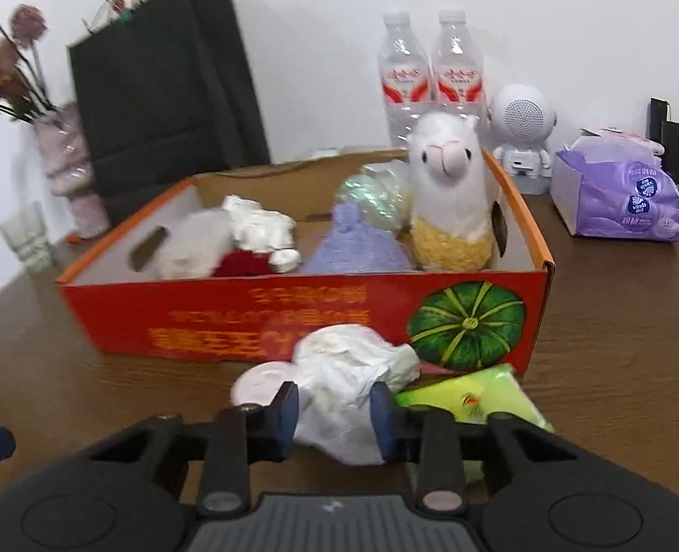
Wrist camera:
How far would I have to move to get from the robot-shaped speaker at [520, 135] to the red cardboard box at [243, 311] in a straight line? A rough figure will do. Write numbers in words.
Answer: thirty-seven centimetres
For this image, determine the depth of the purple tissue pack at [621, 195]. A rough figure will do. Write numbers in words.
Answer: twenty-six centimetres
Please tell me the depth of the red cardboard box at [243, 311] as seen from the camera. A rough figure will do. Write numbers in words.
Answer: nineteen centimetres
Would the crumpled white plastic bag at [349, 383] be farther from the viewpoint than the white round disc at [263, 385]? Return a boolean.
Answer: false
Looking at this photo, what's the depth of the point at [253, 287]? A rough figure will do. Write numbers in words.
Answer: eighteen centimetres
